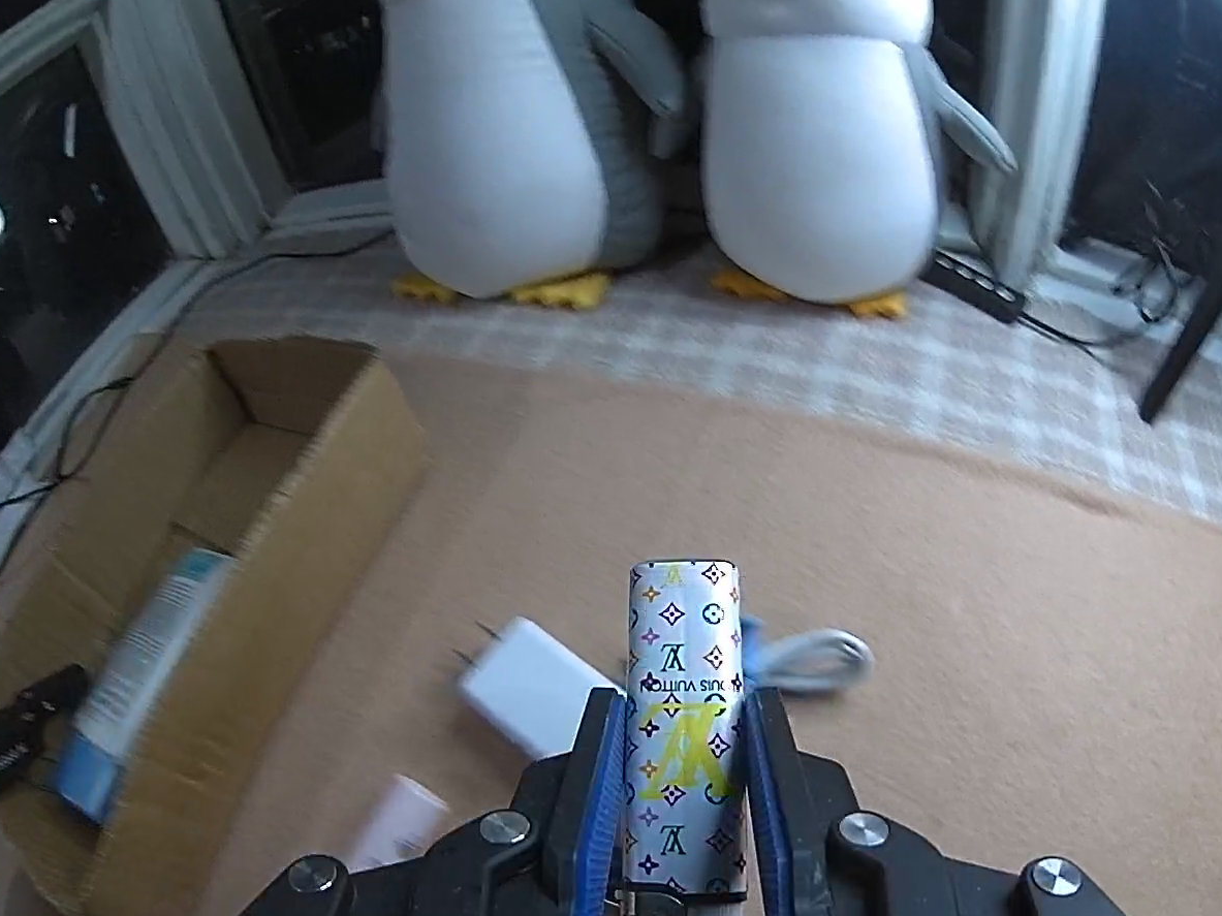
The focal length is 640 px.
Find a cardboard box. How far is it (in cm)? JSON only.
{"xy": [286, 452], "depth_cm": 29.2}
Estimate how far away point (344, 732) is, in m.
0.210
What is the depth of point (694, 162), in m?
0.367
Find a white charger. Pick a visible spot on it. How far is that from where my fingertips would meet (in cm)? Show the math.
Where the fingertips would meet: at (687, 719), depth ~ 12.9 cm
White charger: at (527, 685), depth ~ 19.1 cm
Ahead = object depth - fingertip depth = 19.1 - 12.9 = 6.2 cm
Right of the fingertips ~ -4.9 cm
Down from the fingertips ~ 0.8 cm
Total distance = sqrt(ahead**2 + right**2 + down**2) = sqrt(6.2**2 + (-4.9)**2 + 0.8**2) = 7.9 cm
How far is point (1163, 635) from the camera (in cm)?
19.6
